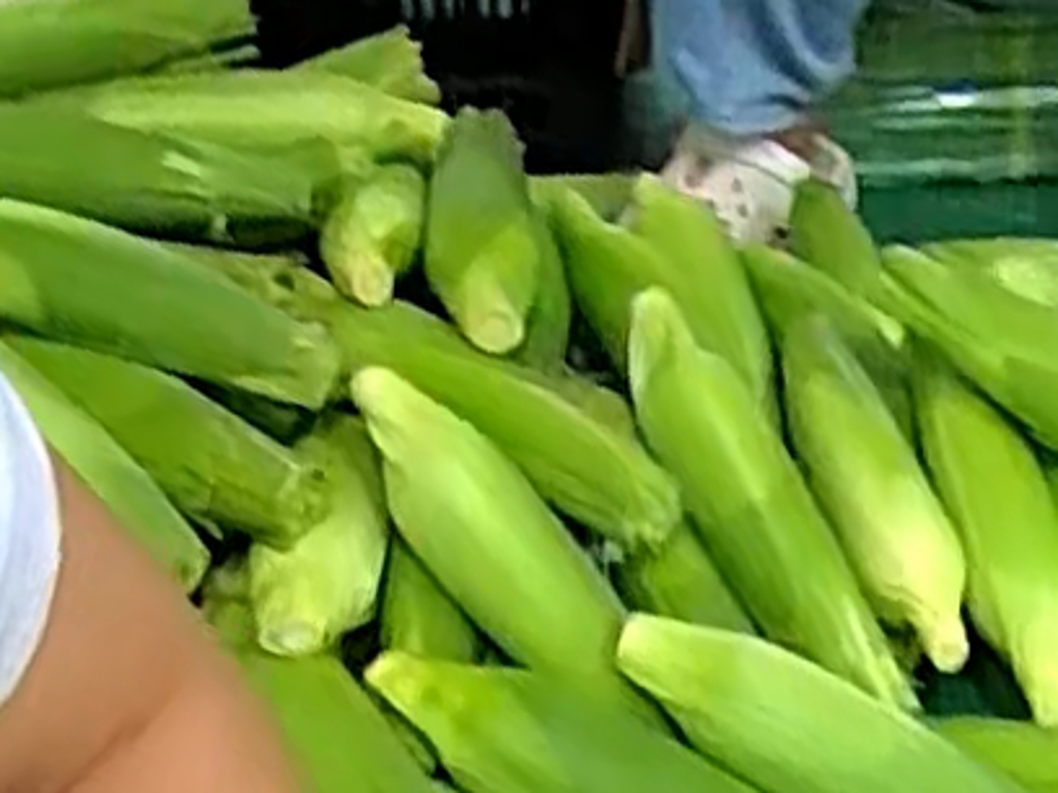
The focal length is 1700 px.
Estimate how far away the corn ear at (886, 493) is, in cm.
82.8
